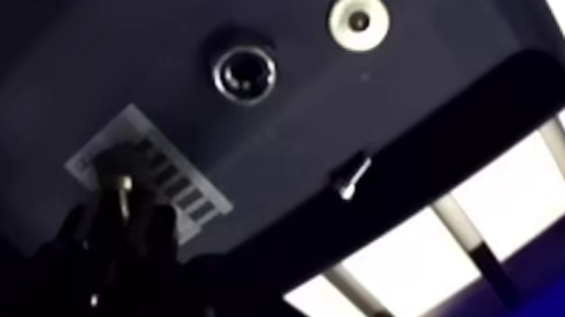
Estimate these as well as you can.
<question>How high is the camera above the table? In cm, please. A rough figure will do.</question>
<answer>16 cm.</answer>
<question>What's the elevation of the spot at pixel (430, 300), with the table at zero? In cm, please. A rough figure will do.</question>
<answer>0 cm.</answer>
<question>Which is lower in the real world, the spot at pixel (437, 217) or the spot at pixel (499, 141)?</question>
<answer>The spot at pixel (437, 217).</answer>
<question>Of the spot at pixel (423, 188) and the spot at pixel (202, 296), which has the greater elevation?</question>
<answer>The spot at pixel (202, 296).</answer>
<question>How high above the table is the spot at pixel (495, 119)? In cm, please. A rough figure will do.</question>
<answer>2 cm.</answer>
